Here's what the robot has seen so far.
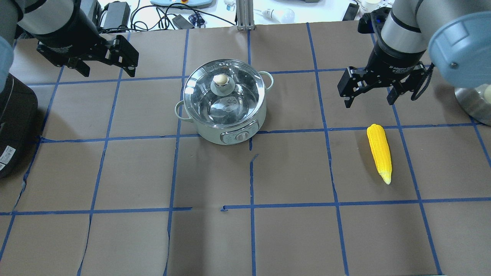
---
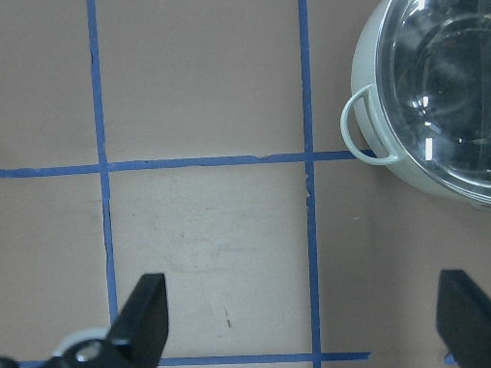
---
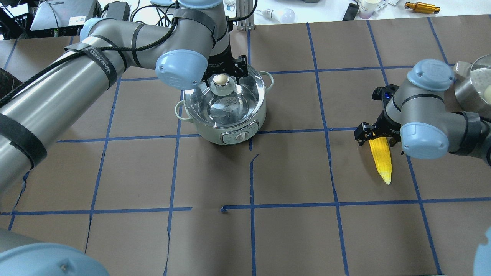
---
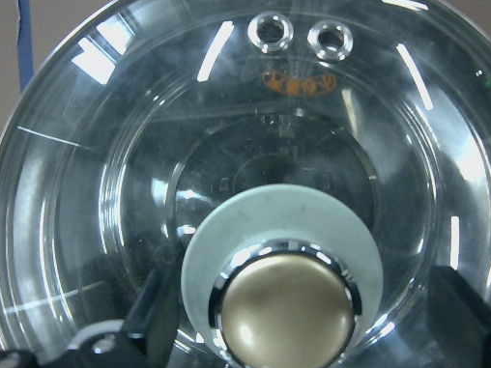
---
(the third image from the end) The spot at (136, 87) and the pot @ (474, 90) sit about 14.1 inches from each other.
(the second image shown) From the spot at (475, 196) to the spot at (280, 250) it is 8.9 inches.
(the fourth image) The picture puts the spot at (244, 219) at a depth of 5.7 inches.
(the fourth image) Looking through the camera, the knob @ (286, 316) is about 5.0 inches away.
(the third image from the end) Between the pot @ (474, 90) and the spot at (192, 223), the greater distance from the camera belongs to the spot at (192, 223).
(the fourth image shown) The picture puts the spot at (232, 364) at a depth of 5.1 inches.
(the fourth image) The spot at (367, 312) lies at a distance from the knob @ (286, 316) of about 1.3 inches.
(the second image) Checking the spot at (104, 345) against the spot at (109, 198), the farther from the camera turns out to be the spot at (109, 198).
